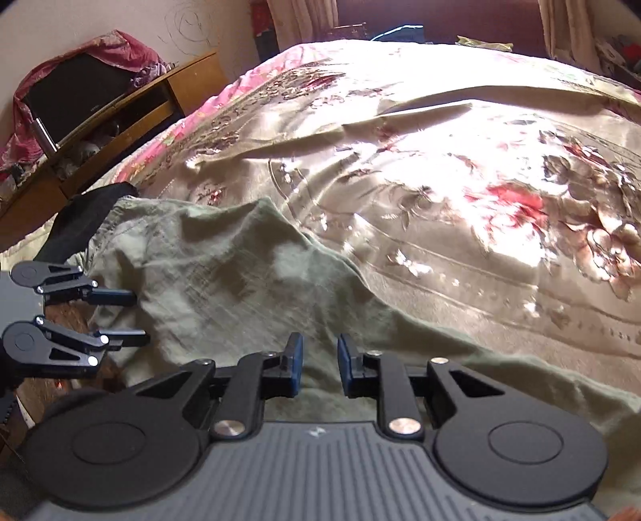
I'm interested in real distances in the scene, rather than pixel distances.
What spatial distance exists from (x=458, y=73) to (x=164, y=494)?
749 millimetres

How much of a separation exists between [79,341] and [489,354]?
287 millimetres

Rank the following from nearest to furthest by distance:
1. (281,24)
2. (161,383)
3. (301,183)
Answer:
1. (161,383)
2. (301,183)
3. (281,24)

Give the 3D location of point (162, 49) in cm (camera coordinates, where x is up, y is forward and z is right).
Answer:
(140.6, 132.0, -98.3)

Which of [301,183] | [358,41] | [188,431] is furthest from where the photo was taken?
[358,41]

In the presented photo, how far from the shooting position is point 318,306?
21.0 cm

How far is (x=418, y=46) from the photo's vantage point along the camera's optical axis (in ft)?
2.440

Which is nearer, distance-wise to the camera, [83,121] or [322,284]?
[322,284]

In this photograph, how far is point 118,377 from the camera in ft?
0.713

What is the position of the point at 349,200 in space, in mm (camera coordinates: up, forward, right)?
(71, 298, 33)

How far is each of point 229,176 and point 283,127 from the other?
0.151 metres

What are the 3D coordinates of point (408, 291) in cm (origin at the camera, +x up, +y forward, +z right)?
(-1.5, 21.3, 6.7)

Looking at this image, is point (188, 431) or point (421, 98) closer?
point (188, 431)

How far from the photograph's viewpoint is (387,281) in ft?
0.734

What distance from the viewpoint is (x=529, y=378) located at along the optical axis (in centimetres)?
13.4

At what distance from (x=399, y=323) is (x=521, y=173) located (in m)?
0.232

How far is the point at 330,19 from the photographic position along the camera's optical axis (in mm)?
1523

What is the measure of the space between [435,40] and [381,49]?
1.010m

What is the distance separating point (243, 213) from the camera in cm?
27.7

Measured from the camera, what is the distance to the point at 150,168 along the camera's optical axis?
1.806ft

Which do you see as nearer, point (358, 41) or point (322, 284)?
point (322, 284)

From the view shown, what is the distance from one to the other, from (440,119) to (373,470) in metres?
0.452

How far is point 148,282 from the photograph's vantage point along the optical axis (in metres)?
0.271
